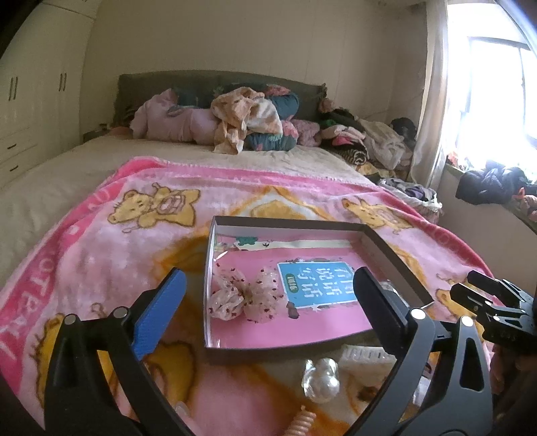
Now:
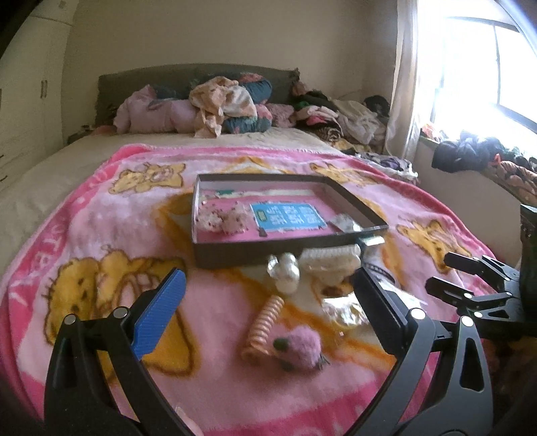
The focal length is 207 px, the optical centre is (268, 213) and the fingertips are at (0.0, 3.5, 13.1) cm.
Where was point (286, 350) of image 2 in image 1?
out of view
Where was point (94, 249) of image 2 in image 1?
[84, 306]
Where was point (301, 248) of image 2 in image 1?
[342, 345]
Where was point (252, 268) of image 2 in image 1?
[278, 365]
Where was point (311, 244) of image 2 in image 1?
[353, 341]
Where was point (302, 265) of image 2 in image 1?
[341, 367]
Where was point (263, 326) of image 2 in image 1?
out of view
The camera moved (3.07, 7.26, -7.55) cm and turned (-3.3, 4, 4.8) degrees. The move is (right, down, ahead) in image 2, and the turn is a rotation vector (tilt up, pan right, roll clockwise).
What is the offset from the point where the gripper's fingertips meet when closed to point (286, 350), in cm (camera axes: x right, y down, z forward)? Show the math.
Match in image 1: out of view, so can't triangulate
Depth ≈ 14.1 cm
Right of the camera ≈ 1.5 cm
Down from the camera ≈ 11.2 cm
From the fingertips = (right, down, depth) − fingertips = (1.5, 11.2, 14.1) − (0.0, 3.5, 13.1) = (1.5, 7.7, 1.0) cm
Between the fingers? no
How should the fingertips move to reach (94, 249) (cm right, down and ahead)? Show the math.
Match in image 1: (84, 306)
Lens distortion: too large to triangulate
Depth ≈ 21.7 cm
Right of the camera ≈ -25.0 cm
Down from the camera ≈ 5.2 cm
From the fingertips = (right, down, depth) − fingertips = (-25.0, 5.2, 21.7) − (0.0, 3.5, 13.1) = (-25.0, 1.7, 8.6) cm
Between the fingers? no
